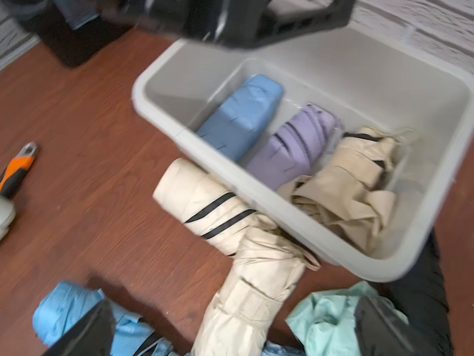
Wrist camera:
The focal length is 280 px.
Q1. Is the gap between the fingertips and the tan umbrella at pixel x=251, y=300 smaller than 8 centimetres?
A1. no

